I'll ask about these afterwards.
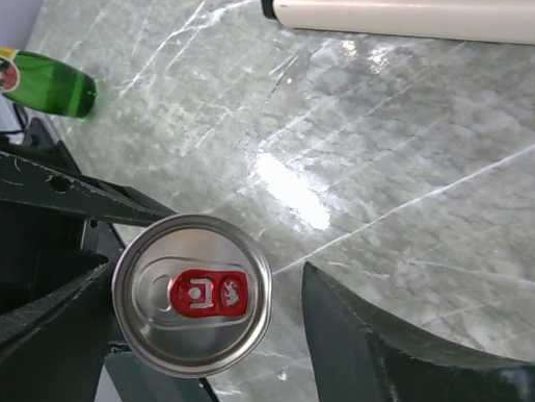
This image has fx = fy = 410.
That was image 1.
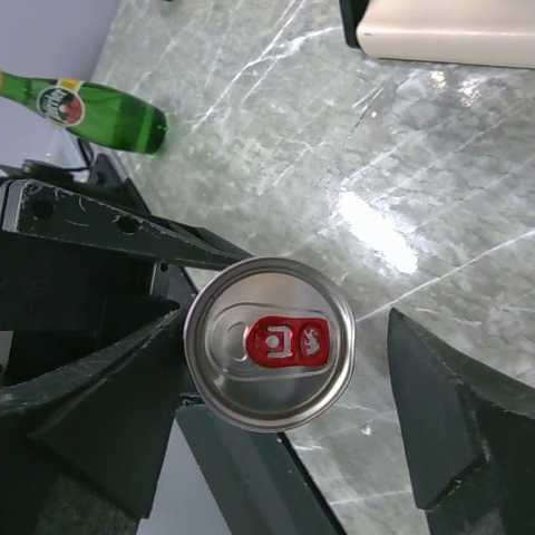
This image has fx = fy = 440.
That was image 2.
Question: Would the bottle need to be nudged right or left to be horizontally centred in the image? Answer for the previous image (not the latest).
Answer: Right

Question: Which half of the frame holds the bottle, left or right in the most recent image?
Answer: Left

